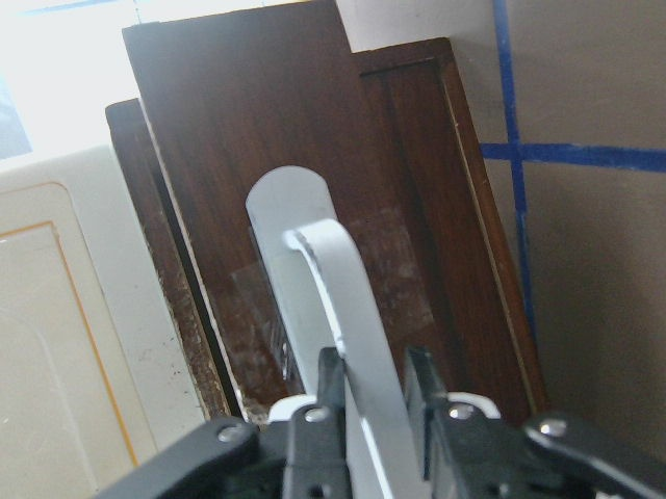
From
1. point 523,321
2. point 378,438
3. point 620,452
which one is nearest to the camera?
point 620,452

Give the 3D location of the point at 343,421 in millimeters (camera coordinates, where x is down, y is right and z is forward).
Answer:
(39, 1, 110)

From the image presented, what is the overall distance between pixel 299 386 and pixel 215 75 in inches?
4.34

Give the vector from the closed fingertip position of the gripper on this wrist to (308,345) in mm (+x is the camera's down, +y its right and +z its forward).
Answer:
(-6, -22, 3)

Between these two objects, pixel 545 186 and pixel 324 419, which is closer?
pixel 324 419

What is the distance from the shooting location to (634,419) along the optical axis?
258mm

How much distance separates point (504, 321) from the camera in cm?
31.0

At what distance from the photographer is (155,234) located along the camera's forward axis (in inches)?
9.97

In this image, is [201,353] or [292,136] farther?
[201,353]

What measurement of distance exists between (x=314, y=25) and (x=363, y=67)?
0.108m

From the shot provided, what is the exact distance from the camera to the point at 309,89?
0.584ft

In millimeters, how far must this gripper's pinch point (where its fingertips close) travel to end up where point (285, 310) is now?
35

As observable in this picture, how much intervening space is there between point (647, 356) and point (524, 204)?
10.0 cm

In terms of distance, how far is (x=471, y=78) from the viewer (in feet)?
0.954

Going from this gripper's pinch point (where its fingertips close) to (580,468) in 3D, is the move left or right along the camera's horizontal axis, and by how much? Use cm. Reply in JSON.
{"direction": "right", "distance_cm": 3.5}

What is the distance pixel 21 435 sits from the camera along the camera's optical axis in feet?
0.791

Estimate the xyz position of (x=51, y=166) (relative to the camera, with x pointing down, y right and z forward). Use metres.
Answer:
(-0.041, -0.146, 0.245)

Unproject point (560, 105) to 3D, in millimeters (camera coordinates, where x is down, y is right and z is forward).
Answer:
(-69, 106, 236)

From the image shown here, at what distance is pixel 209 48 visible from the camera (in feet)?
0.542

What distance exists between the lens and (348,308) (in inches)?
5.46

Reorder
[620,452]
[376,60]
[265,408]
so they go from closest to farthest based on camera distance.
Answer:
[620,452]
[265,408]
[376,60]

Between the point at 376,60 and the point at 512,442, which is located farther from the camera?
the point at 376,60

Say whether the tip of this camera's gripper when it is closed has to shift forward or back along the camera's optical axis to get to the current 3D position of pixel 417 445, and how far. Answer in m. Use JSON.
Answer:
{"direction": "back", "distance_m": 0.027}

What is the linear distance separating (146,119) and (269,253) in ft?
0.196

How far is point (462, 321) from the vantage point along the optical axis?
0.302 meters

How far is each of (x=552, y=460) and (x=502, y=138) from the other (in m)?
0.218

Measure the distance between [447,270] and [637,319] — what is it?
0.103 m
